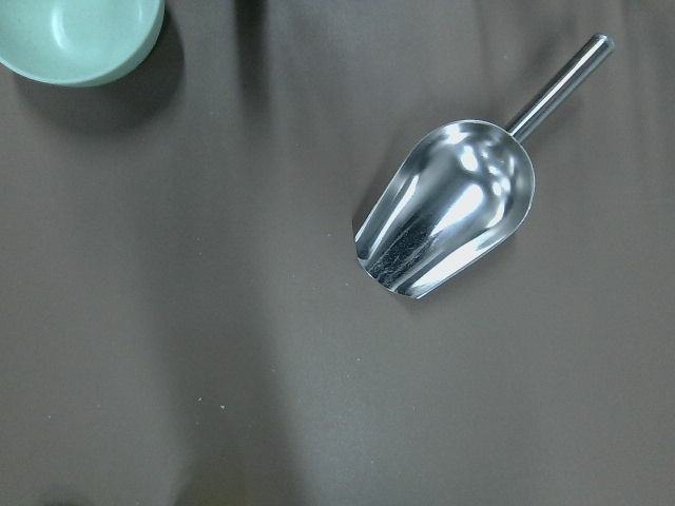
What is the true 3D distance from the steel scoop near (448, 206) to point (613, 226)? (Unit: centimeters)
About 14.3cm.
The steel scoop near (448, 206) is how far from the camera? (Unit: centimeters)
About 37.3cm.
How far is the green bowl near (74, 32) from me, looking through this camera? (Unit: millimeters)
About 378mm.
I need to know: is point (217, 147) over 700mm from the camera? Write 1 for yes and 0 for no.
0
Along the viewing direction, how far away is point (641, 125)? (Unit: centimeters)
About 39.4cm.
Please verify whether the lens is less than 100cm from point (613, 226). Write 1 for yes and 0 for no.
1
